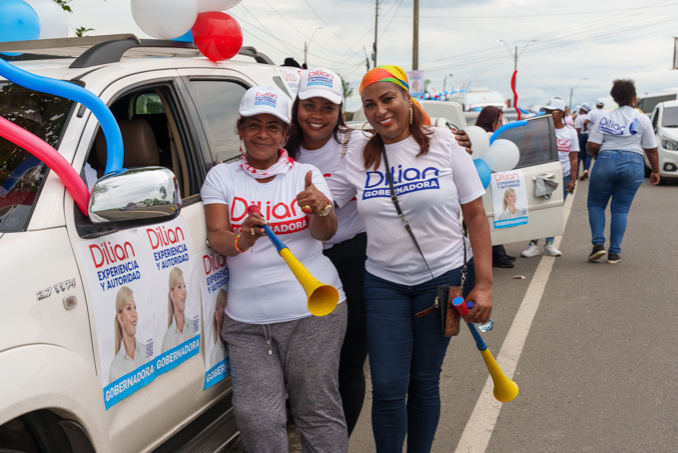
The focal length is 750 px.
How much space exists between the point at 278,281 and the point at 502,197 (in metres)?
5.19

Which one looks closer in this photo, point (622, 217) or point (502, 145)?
point (502, 145)

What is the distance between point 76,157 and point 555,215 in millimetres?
6600

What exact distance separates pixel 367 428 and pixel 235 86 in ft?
7.06

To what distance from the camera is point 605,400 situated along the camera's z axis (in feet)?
15.7

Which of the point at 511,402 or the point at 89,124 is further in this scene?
the point at 511,402

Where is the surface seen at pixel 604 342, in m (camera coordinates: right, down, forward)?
(2.06, 0.90, 5.95)

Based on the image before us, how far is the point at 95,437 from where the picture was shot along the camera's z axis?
2.35 metres

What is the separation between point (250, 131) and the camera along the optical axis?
3.24 m

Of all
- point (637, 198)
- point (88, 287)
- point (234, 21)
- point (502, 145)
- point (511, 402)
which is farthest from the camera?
point (637, 198)

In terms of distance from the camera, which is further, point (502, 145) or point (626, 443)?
point (502, 145)

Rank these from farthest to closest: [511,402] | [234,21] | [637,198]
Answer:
[637,198], [511,402], [234,21]

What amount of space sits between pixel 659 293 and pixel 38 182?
6418mm

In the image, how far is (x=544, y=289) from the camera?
7787 mm

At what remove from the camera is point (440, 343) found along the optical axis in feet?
11.1

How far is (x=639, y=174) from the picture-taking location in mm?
8598

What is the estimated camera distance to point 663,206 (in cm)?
1339

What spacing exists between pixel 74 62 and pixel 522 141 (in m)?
6.03

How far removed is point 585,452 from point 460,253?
1478 millimetres

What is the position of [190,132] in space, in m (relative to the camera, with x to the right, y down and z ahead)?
(-0.68, -0.43, 3.40)

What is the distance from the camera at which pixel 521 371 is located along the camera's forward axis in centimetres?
540

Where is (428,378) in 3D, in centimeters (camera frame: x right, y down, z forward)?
(41, 69, 344)

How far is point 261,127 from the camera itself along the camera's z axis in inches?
127
